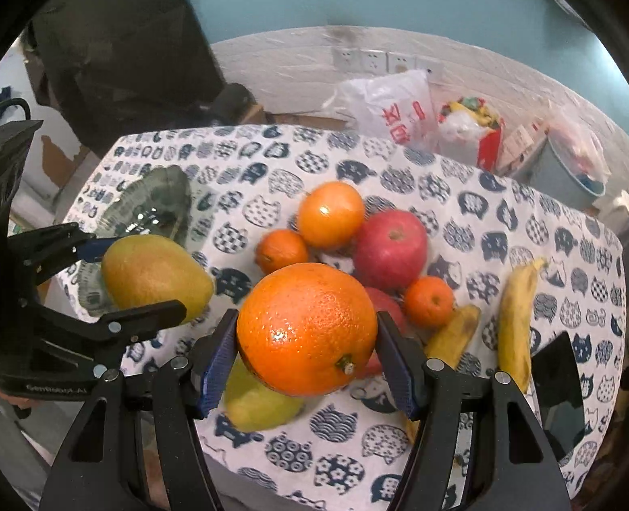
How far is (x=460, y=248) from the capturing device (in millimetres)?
234

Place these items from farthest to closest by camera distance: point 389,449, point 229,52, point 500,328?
1. point 229,52
2. point 500,328
3. point 389,449

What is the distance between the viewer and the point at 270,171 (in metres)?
0.293

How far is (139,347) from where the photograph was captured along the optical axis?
0.748 feet

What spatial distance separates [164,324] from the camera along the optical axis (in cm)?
12.1

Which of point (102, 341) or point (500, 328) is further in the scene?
point (500, 328)

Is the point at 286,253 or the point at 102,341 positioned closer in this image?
the point at 102,341

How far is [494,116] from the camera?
0.472m

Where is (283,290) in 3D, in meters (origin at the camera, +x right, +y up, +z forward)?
(-0.012, -0.014, 0.096)

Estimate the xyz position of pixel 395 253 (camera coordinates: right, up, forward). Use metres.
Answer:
(0.065, 0.002, 0.194)

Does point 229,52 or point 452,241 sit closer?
point 452,241

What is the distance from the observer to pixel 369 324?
0.096 meters

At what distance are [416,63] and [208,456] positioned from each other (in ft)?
3.022

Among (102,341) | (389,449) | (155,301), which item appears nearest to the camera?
(102,341)

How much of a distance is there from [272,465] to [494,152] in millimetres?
746

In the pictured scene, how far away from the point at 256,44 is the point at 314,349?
3.195ft

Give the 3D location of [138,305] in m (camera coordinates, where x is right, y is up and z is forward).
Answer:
(-0.106, -0.031, 0.121)

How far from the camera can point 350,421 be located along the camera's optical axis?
0.180 m

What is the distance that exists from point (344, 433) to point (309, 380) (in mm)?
142

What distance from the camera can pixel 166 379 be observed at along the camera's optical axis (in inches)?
2.36

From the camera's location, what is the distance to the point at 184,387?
0.207ft

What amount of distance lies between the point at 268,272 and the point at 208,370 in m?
0.153

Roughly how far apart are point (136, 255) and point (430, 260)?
10.07 inches
